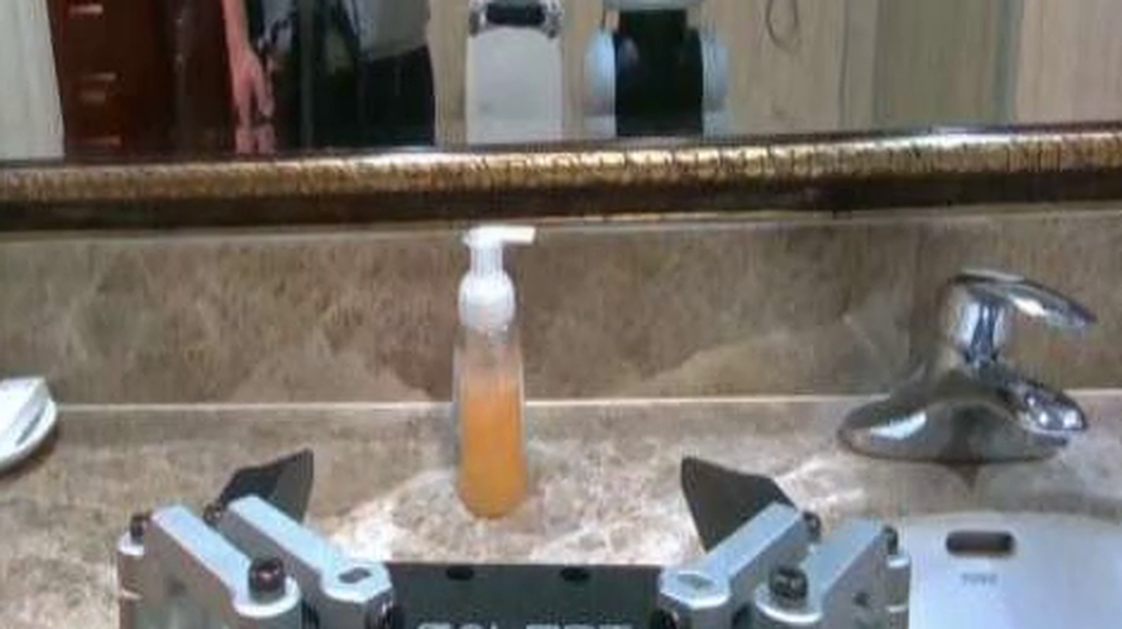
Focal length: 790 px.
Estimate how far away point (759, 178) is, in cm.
56.7
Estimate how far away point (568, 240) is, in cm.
58.1
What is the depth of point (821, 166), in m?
0.564
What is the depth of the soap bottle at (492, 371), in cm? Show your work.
True span ≈ 4.4 cm
Edge pixels: (453, 370), (522, 372)
Span in pixels = √((522 - 453)² + (372 - 370)²) = 69 px
Distance from the camera = focal length · true span / span in pixels = 790 · 4.4 / 69 = 50.4 cm
